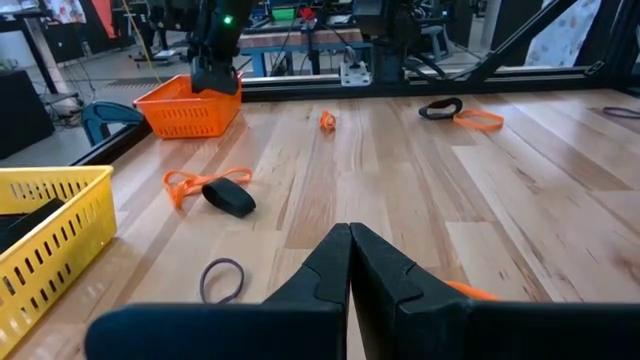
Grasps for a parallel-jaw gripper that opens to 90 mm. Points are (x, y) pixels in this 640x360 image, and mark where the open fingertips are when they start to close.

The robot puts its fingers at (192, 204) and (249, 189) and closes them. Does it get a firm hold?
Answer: Yes

